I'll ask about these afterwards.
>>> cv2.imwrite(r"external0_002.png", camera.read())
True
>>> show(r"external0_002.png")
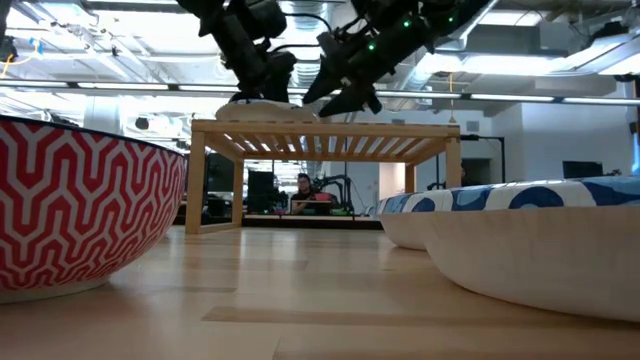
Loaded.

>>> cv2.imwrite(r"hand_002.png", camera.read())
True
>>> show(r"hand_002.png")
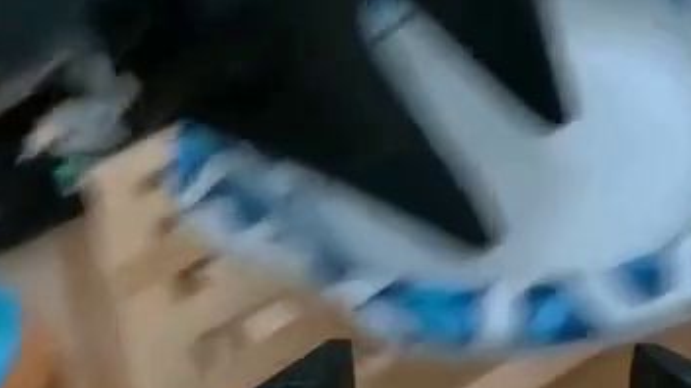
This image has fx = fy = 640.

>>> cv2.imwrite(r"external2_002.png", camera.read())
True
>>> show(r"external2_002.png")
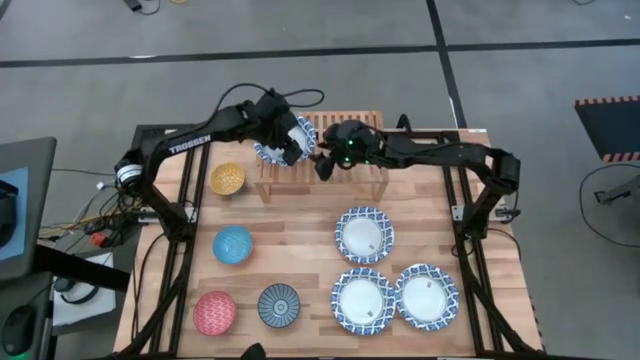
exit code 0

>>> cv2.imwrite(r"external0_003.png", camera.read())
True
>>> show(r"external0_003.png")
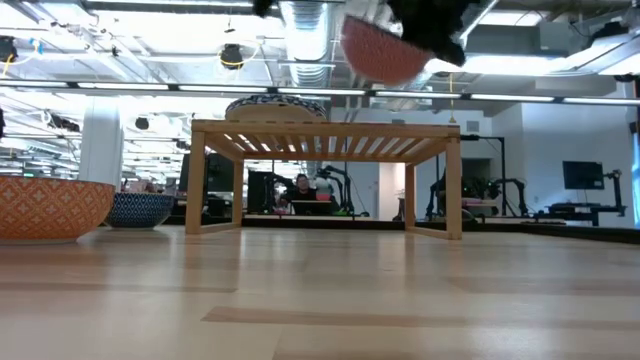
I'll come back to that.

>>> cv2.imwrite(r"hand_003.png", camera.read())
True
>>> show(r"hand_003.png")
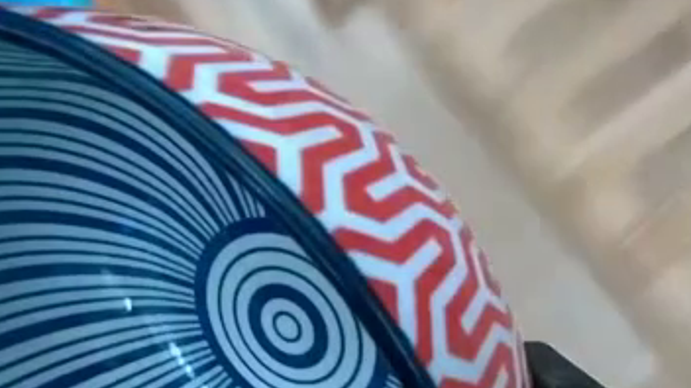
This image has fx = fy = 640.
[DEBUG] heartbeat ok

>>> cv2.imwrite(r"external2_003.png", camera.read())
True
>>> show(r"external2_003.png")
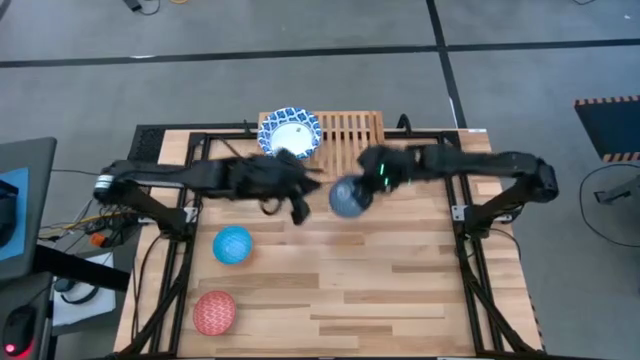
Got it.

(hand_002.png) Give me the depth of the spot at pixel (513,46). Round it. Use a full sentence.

The depth at the spot at pixel (513,46) is 17 cm.

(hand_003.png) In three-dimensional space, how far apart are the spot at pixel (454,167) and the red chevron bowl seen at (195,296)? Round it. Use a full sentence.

A string stretched from the spot at pixel (454,167) to the red chevron bowl seen at (195,296) would measure 25 cm.

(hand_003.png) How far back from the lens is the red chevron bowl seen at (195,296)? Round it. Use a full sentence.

The distance from the camera to the red chevron bowl seen at (195,296) is 14 cm.

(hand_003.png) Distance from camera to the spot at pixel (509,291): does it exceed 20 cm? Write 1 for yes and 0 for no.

1

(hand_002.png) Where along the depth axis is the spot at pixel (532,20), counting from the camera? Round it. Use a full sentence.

The picture puts the spot at pixel (532,20) at a depth of 17 cm.

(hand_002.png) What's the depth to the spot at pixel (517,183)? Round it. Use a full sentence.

Along the camera's viewing axis, the spot at pixel (517,183) is 18 cm out.

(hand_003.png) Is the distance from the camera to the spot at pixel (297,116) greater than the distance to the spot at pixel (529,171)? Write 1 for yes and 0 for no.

0

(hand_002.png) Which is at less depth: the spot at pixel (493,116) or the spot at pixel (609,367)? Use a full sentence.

Looking at the spot at pixel (493,116) and the spot at pixel (609,367), the camera sits closer to the spot at pixel (609,367).

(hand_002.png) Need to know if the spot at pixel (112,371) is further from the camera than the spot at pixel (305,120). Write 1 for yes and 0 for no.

1

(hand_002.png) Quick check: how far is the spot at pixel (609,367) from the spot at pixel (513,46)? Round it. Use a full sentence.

The vector from the spot at pixel (609,367) to the spot at pixel (513,46) has a length of 9 cm.

